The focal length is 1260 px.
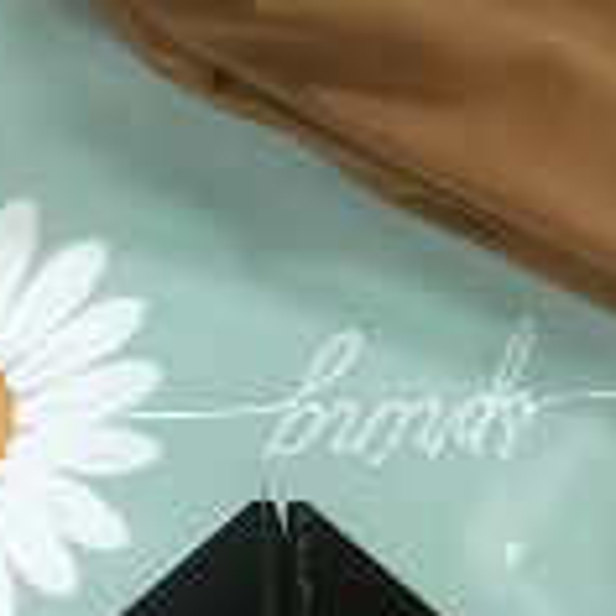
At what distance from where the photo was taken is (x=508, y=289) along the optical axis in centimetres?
40.1

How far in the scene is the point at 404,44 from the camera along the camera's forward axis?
0.348 m

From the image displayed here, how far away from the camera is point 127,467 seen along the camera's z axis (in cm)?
34.5

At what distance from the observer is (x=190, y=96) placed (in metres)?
0.341

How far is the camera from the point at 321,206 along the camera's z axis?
365mm

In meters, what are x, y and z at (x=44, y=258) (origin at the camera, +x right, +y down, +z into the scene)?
(-0.069, -0.013, 0.327)

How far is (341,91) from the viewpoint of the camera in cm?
34.7

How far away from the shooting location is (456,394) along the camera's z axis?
15.58 inches

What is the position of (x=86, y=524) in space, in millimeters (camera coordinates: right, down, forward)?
(-61, 59, 341)

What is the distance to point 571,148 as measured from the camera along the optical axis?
0.384 m

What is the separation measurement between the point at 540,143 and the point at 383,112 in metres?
0.055

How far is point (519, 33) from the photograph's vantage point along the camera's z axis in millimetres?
369

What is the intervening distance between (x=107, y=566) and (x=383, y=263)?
120 millimetres

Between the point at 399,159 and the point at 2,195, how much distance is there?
0.111 metres

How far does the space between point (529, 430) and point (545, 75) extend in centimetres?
11.5

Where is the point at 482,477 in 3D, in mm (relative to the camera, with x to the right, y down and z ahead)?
(57, 55, 405)

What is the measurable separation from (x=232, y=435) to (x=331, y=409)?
0.033m

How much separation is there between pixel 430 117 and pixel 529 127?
35mm
